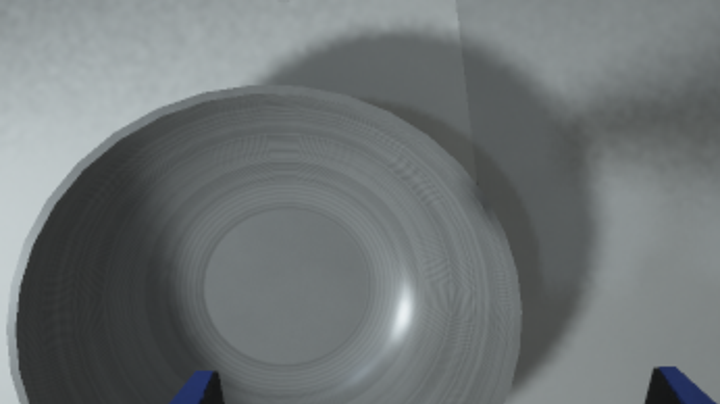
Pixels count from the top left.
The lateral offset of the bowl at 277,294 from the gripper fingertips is 63 mm left.
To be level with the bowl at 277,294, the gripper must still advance 122 mm.
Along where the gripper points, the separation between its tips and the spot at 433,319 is 114 mm.
